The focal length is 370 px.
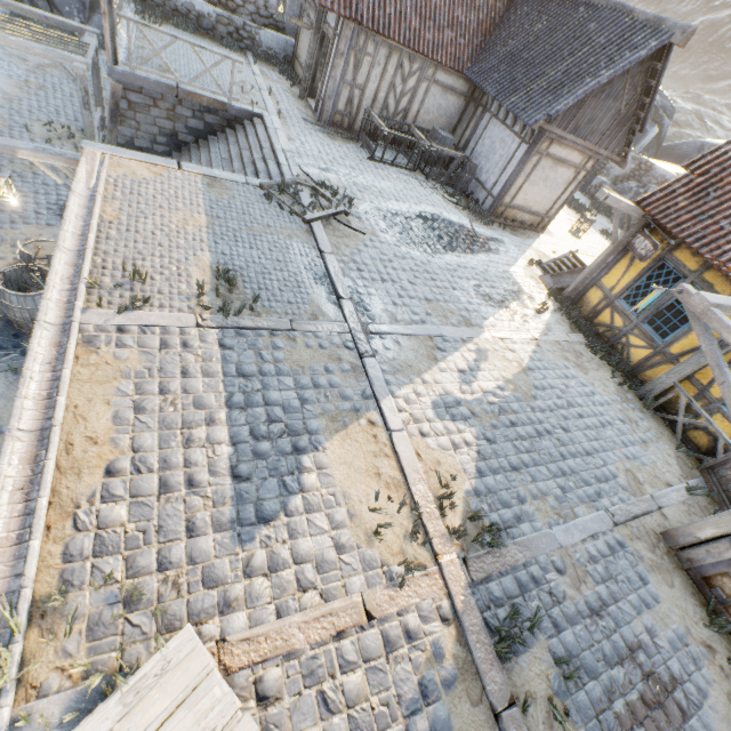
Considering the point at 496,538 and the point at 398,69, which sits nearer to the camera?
the point at 496,538

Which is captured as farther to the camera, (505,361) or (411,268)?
(411,268)

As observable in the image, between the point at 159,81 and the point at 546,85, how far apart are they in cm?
1109

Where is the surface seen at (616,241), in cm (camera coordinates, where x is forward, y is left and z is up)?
(941, -645, 319)

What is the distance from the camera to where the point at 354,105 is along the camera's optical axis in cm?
1262

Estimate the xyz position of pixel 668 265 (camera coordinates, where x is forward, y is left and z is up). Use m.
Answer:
(8.58, -7.12, 2.35)

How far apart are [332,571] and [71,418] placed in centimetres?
328

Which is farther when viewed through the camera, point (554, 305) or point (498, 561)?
point (554, 305)

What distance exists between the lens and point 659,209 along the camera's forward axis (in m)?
8.45

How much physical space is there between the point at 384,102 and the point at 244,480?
13771 mm

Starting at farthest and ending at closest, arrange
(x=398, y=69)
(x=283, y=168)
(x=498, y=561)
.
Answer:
(x=398, y=69)
(x=283, y=168)
(x=498, y=561)

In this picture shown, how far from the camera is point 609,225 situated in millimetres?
19844

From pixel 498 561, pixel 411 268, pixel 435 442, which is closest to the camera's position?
pixel 498 561

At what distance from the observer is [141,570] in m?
3.37

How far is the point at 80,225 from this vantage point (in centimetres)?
574

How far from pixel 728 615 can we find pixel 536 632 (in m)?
3.56

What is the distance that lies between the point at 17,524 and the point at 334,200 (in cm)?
842

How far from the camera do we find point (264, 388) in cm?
511

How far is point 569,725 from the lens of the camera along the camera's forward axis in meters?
3.87

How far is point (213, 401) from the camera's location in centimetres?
470

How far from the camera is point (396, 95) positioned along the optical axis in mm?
12773

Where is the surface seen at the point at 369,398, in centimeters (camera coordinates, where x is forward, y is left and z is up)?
(572, -6, -51)

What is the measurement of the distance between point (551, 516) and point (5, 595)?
6313mm
